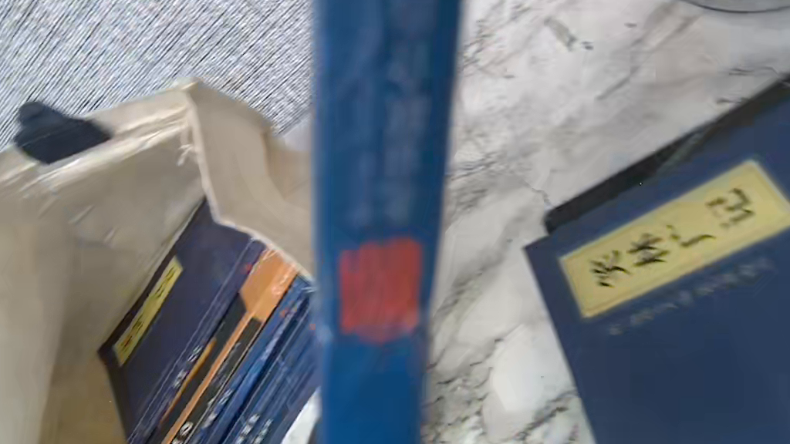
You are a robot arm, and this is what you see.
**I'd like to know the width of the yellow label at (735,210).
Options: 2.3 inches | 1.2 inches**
1.2 inches

